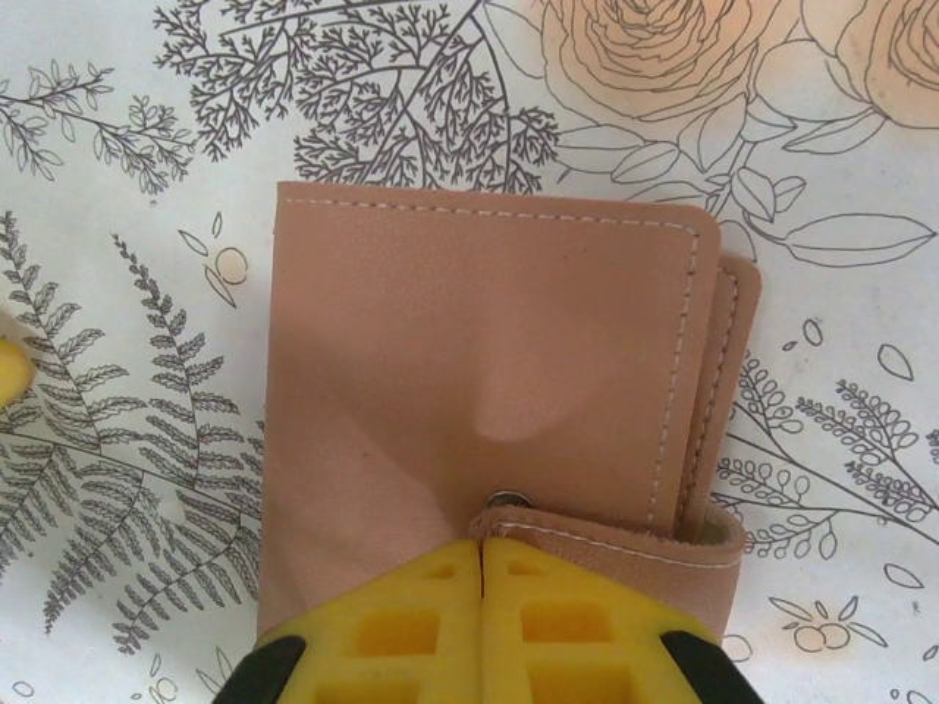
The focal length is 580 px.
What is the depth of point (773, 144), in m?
0.089
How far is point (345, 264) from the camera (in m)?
0.093
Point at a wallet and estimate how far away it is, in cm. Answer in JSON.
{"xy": [474, 348], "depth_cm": 9.1}
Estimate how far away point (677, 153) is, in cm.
9.2
